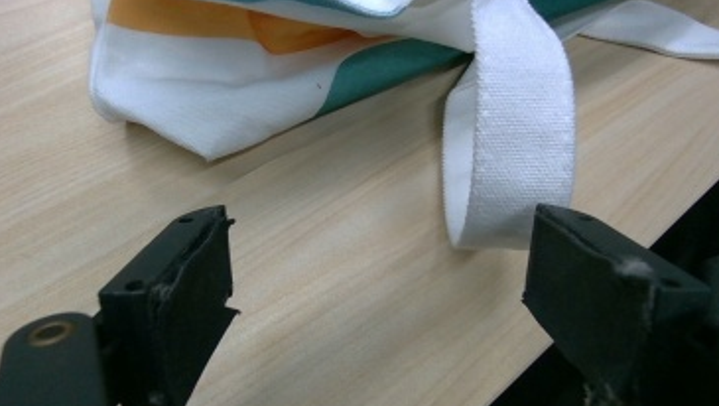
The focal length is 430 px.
Prompt: Quick one: depth of the surface at column 615, row 26?
Response: around 21.3 cm

Prompt: how far away is the bag strap at column 509, row 131 from the camera in this shot
Response: around 10.4 cm

Prompt: From where this photo was taken, how far away is the surface at column 312, row 288?
Response: around 14.5 cm

Prompt: quick q: the surface at column 513, row 200 farther from cam than the surface at column 339, row 361?
Response: nope

Prompt: From the camera, how far is the surface at column 314, row 18?
Response: around 15.3 cm

Prompt: What is the depth value of the surface at column 408, row 389?
Response: around 13.2 cm

